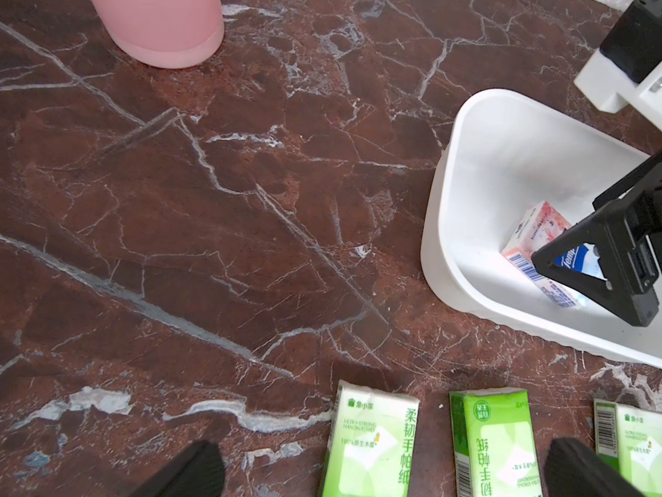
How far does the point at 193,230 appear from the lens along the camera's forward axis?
0.255m

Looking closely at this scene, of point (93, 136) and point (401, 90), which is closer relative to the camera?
point (93, 136)

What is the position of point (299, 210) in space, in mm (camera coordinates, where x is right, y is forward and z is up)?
(-21, 270, 27)

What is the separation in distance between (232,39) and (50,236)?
0.626ft

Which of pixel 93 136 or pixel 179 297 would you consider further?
pixel 93 136

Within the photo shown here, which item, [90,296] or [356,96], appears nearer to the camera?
[90,296]

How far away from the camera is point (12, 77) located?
0.271 metres

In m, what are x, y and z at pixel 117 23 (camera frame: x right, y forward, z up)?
(-0.139, 0.260, 0.141)

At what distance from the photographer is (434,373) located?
9.68 inches

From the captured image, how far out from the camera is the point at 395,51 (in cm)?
32.9

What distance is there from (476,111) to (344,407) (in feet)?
0.706

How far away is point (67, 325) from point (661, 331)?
1.431 feet

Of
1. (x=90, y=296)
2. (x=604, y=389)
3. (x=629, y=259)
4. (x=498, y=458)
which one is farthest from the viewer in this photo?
(x=604, y=389)

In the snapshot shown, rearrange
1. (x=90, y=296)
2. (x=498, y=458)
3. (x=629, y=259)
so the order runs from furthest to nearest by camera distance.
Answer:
1. (x=90, y=296)
2. (x=498, y=458)
3. (x=629, y=259)

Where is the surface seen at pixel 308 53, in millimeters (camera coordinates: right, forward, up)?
(-17, 313, 159)

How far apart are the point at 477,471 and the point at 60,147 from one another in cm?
34.0

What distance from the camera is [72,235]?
0.805 feet

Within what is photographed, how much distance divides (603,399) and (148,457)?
0.339 m

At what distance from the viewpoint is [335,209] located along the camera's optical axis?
27.4 centimetres

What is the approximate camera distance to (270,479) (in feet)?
0.709

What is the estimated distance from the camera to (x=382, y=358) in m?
0.245

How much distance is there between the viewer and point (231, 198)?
0.265m

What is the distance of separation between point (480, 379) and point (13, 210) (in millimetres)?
330
